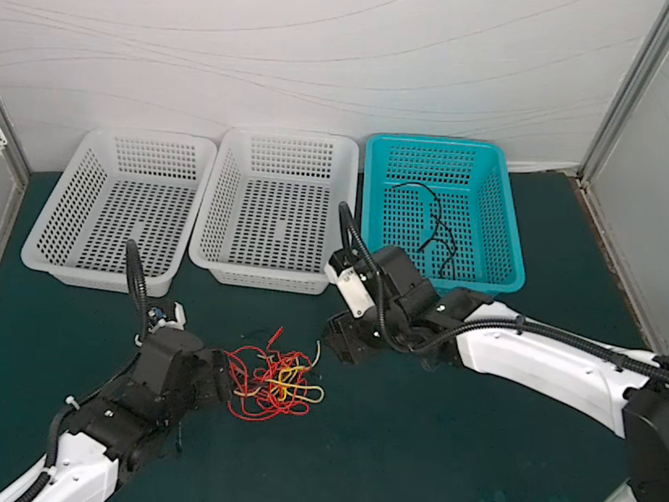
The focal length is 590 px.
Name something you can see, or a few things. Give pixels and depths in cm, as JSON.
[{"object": "black cable", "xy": [440, 224], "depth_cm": 115.9}]
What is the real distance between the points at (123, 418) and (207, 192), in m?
0.535
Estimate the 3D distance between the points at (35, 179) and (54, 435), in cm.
81.2
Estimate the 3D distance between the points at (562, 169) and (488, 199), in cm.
25.8
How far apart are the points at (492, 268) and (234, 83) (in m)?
0.577
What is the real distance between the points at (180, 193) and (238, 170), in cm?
12.6
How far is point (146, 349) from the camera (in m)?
0.642
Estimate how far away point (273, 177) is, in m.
1.225
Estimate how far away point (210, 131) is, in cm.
119.0
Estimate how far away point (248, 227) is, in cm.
114.8
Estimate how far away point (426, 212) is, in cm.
117.9
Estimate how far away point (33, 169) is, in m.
1.269
